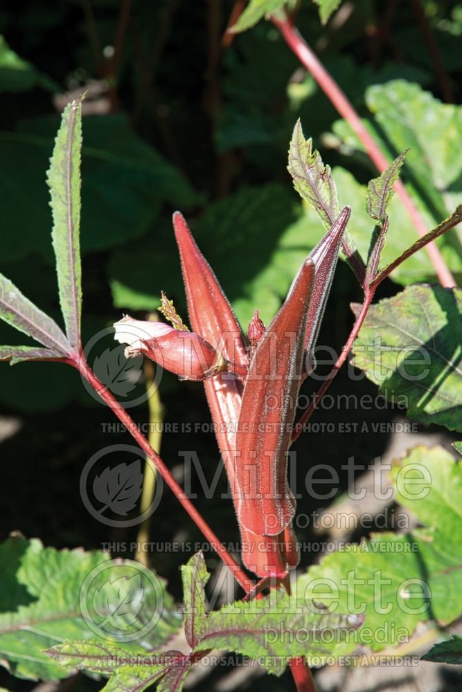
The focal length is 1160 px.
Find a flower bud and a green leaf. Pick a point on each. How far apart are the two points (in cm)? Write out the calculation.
Flower bud: at (170, 348), depth ≈ 48.7 cm
Green leaf: at (216, 631), depth ≈ 50.7 cm
Difference across the image ≈ 12.5 cm
Depth difference = 50.7 − 48.7 = 2.0 cm
Distance = √(difference across the image² + depth difference²) = √(12.5² + 2.0²) = 12.7 cm
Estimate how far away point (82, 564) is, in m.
0.76
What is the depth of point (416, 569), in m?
0.71
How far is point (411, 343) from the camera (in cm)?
62.7
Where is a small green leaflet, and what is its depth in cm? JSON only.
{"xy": [68, 215], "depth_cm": 54.6}
